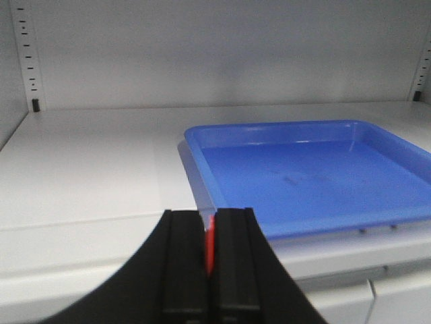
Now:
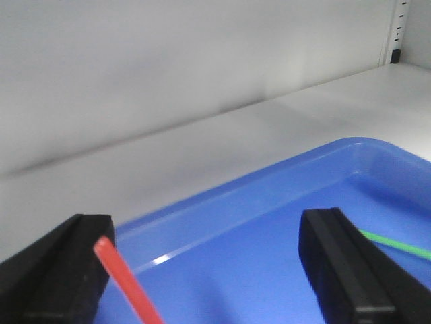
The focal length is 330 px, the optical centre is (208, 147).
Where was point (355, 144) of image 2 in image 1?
[354, 123]
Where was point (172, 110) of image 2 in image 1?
[251, 95]
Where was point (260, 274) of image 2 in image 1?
[287, 160]
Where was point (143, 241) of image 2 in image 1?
[233, 137]
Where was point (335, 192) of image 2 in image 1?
[338, 145]
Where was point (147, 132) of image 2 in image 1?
[234, 106]
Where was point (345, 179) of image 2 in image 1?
[346, 141]
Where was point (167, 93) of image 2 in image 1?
[251, 84]
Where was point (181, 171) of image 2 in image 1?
[252, 124]
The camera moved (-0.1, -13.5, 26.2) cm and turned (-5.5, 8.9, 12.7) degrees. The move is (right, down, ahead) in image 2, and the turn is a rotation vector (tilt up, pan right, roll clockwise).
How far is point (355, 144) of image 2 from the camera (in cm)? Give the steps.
In image 1: (354, 123)
Lens distortion: small
With the camera's turn undone = (354, 123) rotated by (5.5, -8.9, -12.7) degrees = (287, 68)
Disparity in y = 68 - 144 = -76 px
Pixels from centre = 68 - 147 = -79 px
Depth = (focal length · move down - pixels from centre · move ahead) / disparity = (330 · (-13.5) - (-79) · 26.2) / (-76) = (-4455 - (-2069.8)) / (-76) = -2385.2 / (-76) = 31.4 cm
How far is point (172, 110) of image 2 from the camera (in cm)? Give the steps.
In image 1: (251, 95)
Lens distortion: small
With the camera's turn undone = (251, 95) rotated by (5.5, -8.9, -12.7) degrees = (184, 60)
Disparity in y = 60 - 110 = -50 px
Pixels from centre = 60 - 147 = -87 px
Depth = (focal length · move down - pixels from centre · move ahead) / disparity = (330 · (-13.5) - (-87) · 26.2) / (-50) = (-4455 - (-2279.4)) / (-50) = -2175.6 / (-50) = 43.5 cm
